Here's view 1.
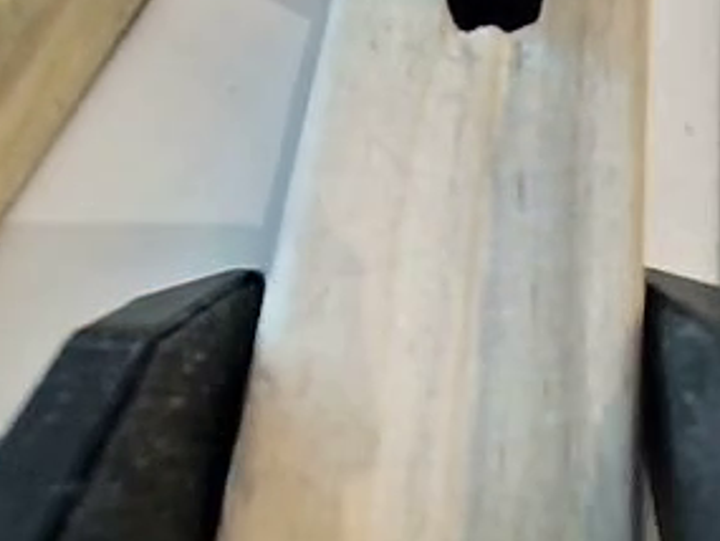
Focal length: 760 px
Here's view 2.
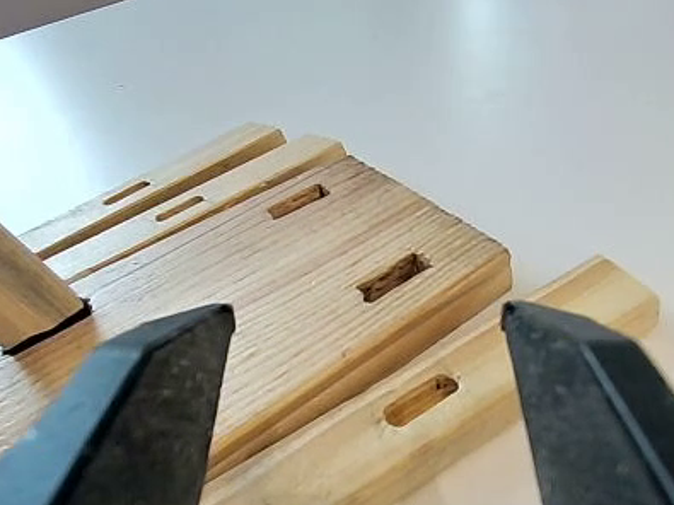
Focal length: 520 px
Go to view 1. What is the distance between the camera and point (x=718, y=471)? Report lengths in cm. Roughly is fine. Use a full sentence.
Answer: The estimated depth of point (x=718, y=471) from the camera is 7 centimeters.
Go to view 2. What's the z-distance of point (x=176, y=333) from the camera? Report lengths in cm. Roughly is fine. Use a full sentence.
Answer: The depth of point (x=176, y=333) is 8 centimeters.
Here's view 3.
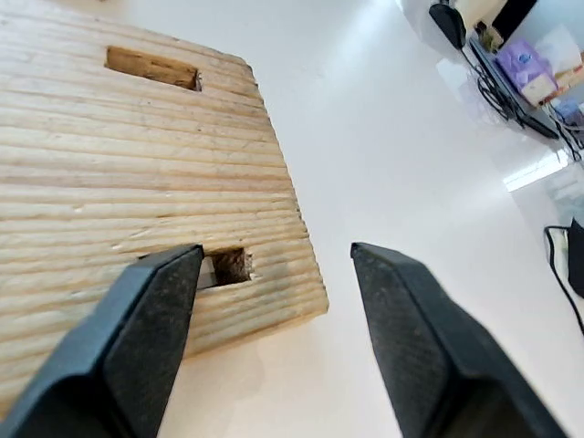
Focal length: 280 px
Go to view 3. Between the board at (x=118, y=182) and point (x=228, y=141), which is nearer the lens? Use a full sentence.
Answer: Between point (x=228, y=141) and the board at (x=118, y=182), the one closer to the camera is the board at (x=118, y=182).
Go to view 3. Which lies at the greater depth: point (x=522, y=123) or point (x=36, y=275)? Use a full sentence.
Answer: Between point (x=522, y=123) and point (x=36, y=275), the greater distance from the camera belongs to point (x=522, y=123).
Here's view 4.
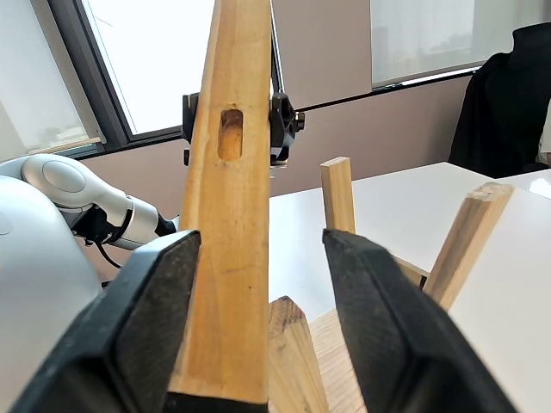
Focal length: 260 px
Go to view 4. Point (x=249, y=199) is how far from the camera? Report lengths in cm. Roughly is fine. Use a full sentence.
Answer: In camera coordinates, point (x=249, y=199) has a depth of 12 centimeters.
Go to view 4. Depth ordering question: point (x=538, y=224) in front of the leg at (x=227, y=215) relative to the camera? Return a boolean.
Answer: false
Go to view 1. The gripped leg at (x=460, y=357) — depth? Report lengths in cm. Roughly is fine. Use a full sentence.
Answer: The gripped leg at (x=460, y=357) is at a depth of 8 centimeters.
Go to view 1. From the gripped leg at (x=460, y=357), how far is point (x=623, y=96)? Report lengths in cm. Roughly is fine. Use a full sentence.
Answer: The segment joining the gripped leg at (x=460, y=357) and point (x=623, y=96) has a length of 4 centimeters.
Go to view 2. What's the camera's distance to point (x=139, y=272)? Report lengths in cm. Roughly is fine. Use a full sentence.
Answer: The z-distance from the camera to point (x=139, y=272) is 25 centimeters.
